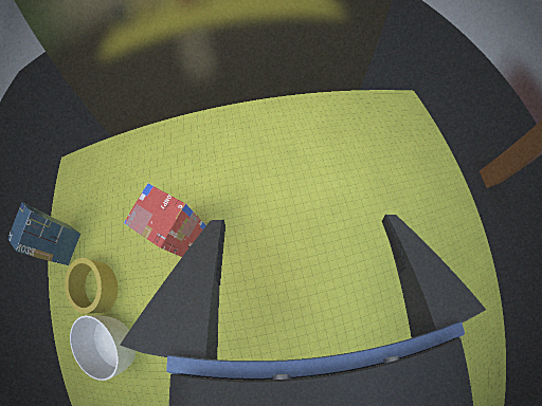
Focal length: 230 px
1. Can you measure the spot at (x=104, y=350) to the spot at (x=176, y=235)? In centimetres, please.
29.2
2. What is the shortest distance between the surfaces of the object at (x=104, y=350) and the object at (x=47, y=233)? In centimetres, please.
13.1
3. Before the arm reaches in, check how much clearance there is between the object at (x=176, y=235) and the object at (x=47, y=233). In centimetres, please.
20.7
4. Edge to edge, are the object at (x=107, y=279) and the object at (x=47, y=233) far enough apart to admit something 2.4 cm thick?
Yes.
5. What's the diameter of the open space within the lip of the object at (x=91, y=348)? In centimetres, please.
10.2
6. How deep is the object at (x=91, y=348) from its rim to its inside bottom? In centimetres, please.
5.9
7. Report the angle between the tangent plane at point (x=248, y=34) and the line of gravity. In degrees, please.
0
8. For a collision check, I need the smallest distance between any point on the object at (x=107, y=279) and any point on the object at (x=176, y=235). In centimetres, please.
11.8
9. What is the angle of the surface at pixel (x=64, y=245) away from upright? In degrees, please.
0
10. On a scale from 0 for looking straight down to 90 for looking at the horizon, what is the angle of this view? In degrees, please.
21
